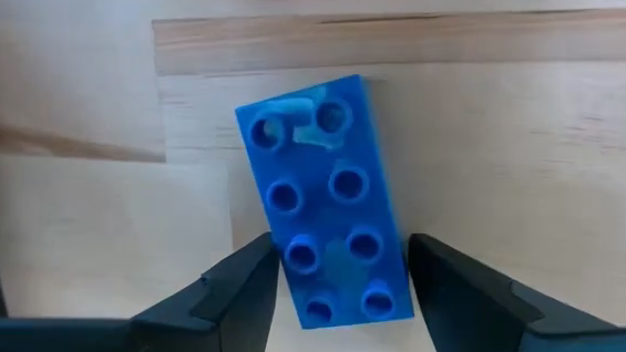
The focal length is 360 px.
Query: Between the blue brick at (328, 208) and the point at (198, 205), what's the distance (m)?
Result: 0.051 metres
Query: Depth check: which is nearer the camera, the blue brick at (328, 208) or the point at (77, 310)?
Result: The blue brick at (328, 208)
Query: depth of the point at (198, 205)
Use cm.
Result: 11.7 centimetres
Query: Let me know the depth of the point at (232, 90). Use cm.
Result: 10.5 centimetres
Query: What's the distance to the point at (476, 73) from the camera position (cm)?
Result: 9.0 centimetres
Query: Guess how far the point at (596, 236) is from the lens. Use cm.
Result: 9.2 centimetres
